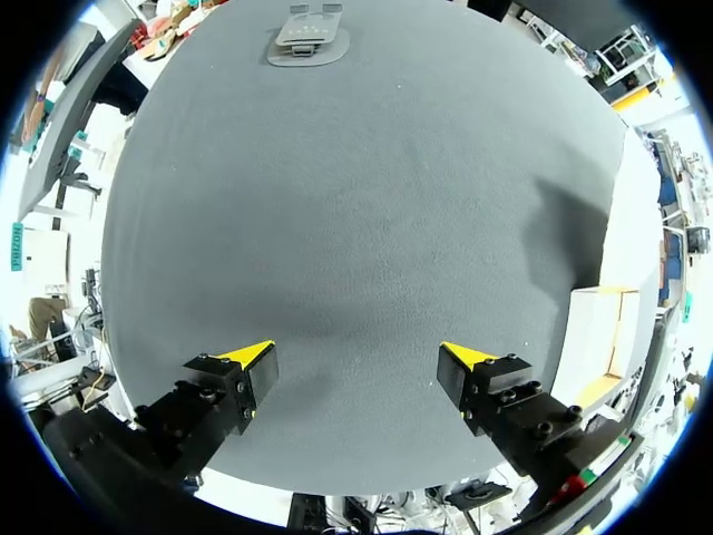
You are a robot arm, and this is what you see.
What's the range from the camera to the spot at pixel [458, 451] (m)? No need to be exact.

0.16

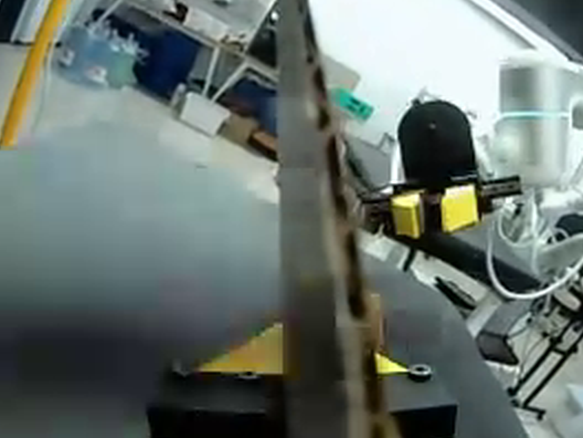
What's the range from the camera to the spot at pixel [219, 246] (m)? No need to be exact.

0.54

